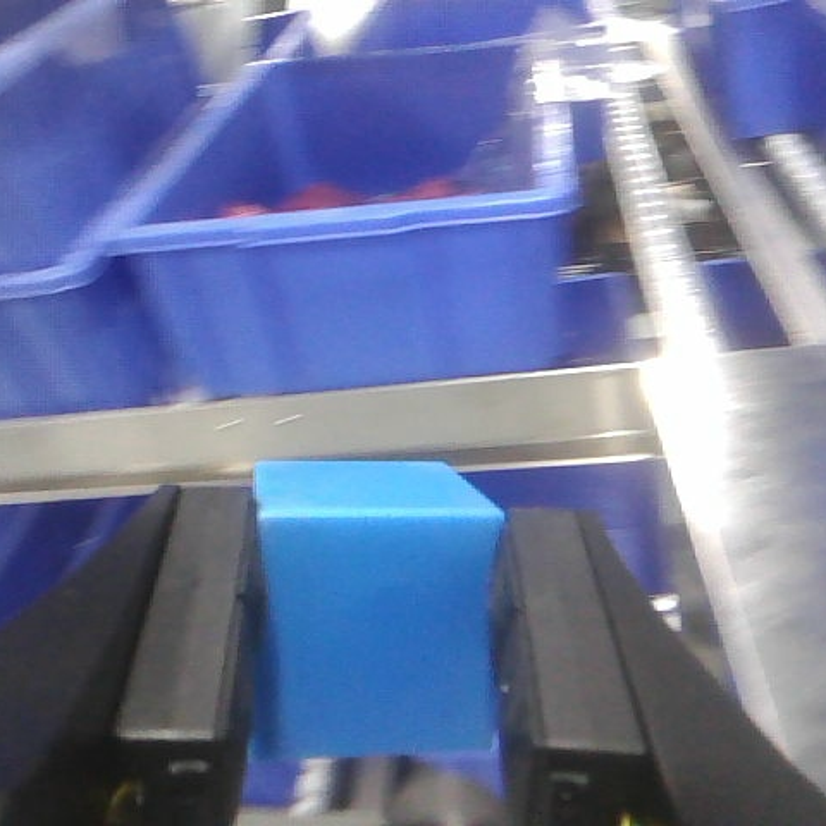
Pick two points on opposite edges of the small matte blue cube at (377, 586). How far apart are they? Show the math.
True span ≈ 4.5 cm
Opposite edges: (373, 756), (380, 462)
Apparent span = √((380 - 373)² + (756 - 462)²) = 294 px
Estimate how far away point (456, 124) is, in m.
1.004
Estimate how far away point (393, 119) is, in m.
1.011
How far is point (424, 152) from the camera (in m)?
1.023
